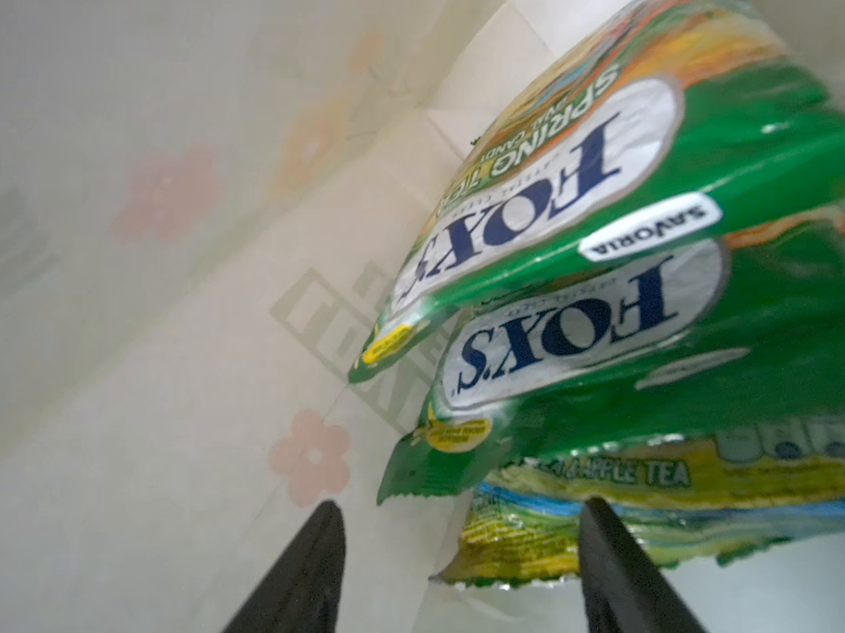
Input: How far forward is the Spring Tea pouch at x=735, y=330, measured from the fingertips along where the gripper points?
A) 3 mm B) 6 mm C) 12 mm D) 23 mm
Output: D
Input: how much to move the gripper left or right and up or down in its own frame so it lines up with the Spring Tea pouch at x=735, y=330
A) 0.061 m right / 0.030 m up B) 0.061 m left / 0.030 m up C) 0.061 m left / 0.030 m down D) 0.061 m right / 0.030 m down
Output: A
